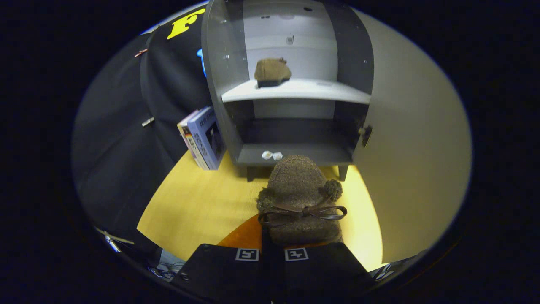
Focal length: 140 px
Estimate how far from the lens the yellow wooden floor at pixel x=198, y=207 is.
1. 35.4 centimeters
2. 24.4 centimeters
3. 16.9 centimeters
1
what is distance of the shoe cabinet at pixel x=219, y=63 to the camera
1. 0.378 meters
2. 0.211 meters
2
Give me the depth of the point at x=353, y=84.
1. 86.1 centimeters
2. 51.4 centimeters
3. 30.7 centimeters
3
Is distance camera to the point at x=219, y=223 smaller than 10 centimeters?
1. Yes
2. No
2
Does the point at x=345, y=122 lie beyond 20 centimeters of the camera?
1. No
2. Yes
2
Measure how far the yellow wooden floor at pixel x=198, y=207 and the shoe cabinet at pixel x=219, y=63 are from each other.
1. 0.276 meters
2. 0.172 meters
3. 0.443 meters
3
